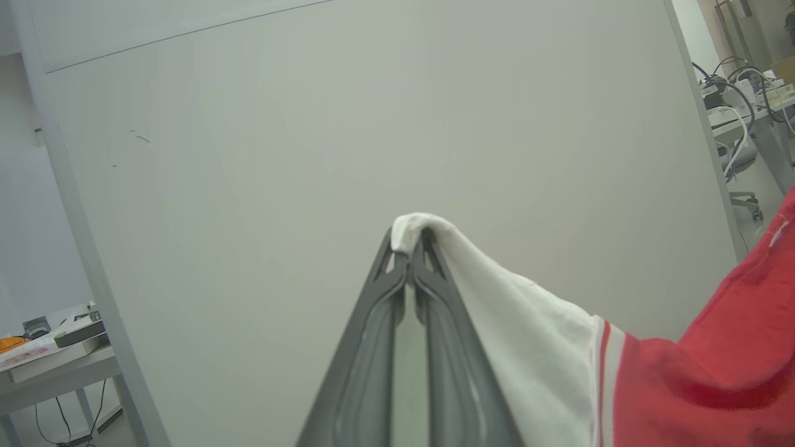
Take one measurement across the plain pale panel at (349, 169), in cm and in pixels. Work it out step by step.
Actual size ≈ 116.3 cm
Endpoints: (95, 242), (694, 72)
Apparent size = √((694 − 95)² + (242 − 72)²) = 623 px
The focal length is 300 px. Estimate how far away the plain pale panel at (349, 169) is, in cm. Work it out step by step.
Distance from the camera = focal length × actual size / apparent size = 300 × 116.3 / 623 = 56.0 cm
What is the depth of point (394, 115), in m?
0.533
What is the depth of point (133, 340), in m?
0.472
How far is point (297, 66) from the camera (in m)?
0.518
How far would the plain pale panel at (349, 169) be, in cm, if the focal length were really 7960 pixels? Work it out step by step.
Distance from the camera = focal length × actual size / apparent size = 7960 × 116.3 / 623 = 1486.0 cm
